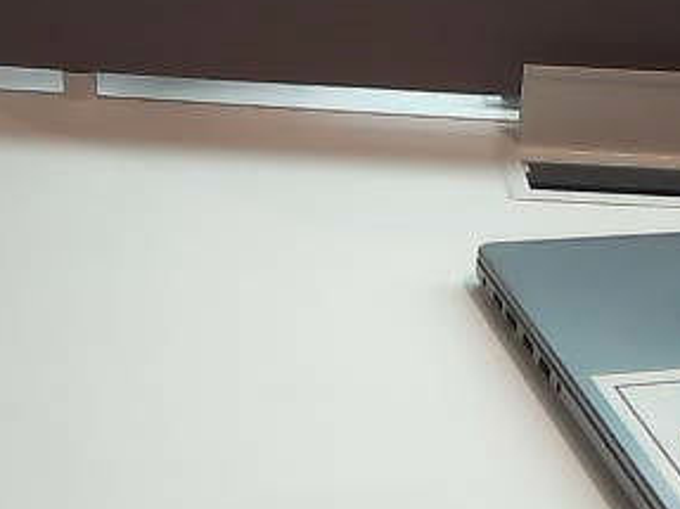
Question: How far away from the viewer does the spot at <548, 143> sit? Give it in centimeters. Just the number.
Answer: 78.6

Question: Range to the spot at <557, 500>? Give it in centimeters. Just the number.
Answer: 39.1

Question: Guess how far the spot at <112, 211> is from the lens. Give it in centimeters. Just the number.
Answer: 64.4

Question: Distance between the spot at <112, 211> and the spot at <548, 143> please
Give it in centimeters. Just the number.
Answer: 32.6

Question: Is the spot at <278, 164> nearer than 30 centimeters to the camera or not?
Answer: Nope

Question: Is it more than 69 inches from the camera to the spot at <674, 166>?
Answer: Nope

